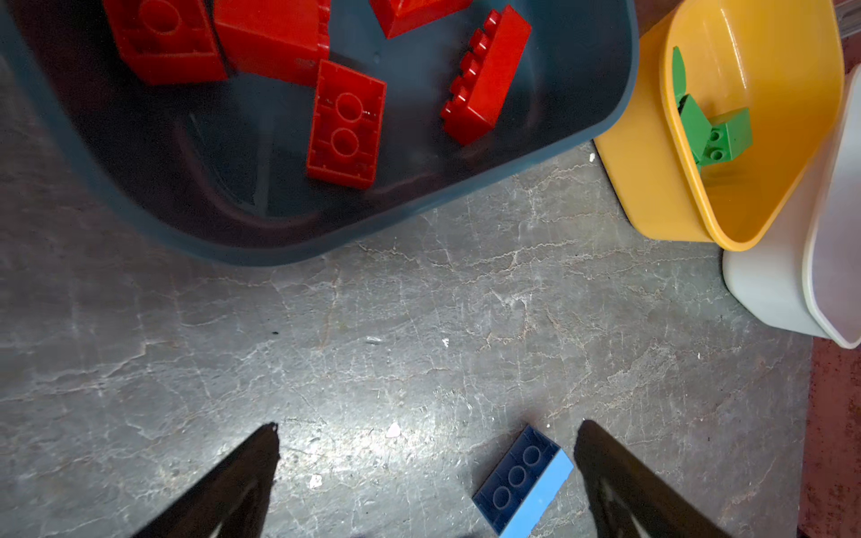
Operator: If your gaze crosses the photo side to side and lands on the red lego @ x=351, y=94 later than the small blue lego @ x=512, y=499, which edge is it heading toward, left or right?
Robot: left
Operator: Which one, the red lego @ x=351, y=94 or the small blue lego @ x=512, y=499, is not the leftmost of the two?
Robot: the small blue lego
